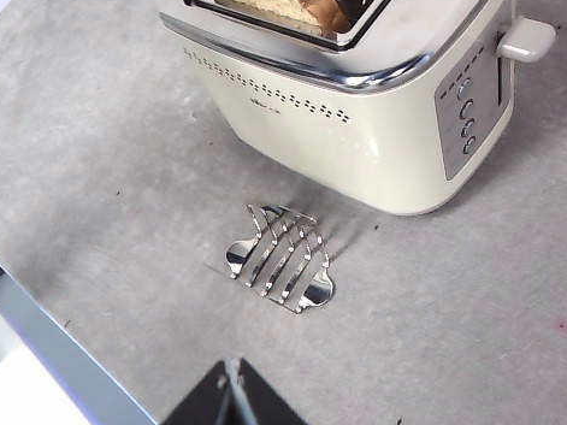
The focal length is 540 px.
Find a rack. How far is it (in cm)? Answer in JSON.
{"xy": [282, 259], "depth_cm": 48.7}
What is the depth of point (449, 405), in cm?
39.0
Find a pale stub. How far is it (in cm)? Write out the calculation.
Location: (526, 39)
Opposite edges: (521, 61), (533, 21)
Apparent size = √((533 - 521)² + (61 - 21)²) = 42 px
Actual size ≈ 2.6 cm
Depth = focal length · actual size / apparent size = 540 · 2.6 / 42 = 33.4 cm
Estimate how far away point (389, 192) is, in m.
0.41
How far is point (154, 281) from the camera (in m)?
0.54
